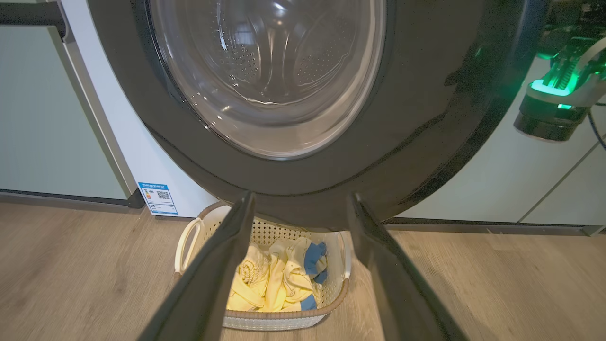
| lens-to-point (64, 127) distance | 43cm |
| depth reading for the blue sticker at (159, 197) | 56cm |
